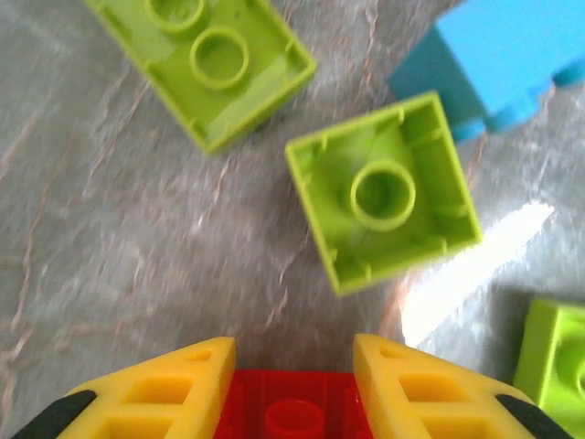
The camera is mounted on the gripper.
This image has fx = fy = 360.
depth reading for the square lime brick at [384, 192] ... 8 cm.
closest to lens, the point at [401, 17] or the light blue brick at [512, 55] ... The light blue brick at [512, 55].
d(the long lime brick at [207, 59], the point at [573, 116]) ... 9 cm.
depth reading for the red brick at [298, 411] ... 8 cm.
the long lime brick at [207, 59] depth from viewpoint ... 8 cm.
the point at [424, 370] depth ... 7 cm.
the light blue brick at [512, 55] to the red brick at [298, 411] dist ... 8 cm.
measured depth of the point at [573, 116] ... 9 cm.
